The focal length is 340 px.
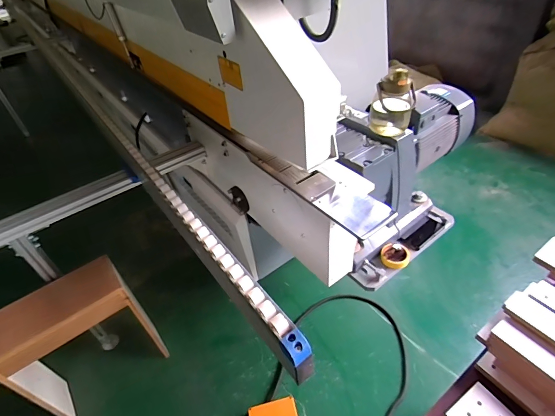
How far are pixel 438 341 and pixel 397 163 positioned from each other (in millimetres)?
976

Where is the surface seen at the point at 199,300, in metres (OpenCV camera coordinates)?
(-0.394, 0.469, 1.730)

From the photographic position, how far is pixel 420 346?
1.539 metres

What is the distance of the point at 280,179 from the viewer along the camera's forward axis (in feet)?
3.125

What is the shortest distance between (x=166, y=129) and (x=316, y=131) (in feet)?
4.063

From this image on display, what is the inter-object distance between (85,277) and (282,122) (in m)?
0.908

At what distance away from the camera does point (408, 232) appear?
1.270 m

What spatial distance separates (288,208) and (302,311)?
914mm

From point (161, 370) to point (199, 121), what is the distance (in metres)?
1.116

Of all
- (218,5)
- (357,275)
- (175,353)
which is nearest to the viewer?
(218,5)

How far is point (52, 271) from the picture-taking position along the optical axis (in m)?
1.222

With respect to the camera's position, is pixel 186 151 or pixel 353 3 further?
pixel 186 151

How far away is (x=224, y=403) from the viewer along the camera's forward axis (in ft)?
4.522

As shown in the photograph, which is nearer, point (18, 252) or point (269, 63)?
point (269, 63)

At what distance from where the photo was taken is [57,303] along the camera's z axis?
1.160 metres

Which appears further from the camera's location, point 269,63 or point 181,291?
point 181,291

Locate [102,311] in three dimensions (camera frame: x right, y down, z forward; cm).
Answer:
(-61.1, 36.1, 120.0)

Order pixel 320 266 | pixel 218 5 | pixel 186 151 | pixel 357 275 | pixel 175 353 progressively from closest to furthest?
pixel 218 5 < pixel 320 266 < pixel 357 275 < pixel 186 151 < pixel 175 353

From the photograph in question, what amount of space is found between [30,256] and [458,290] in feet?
6.623

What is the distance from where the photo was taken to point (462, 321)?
1599 millimetres

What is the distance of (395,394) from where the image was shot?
1.396 meters

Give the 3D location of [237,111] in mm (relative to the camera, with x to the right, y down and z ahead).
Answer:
(-118, -288, 1001)

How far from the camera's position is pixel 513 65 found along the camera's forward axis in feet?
7.066
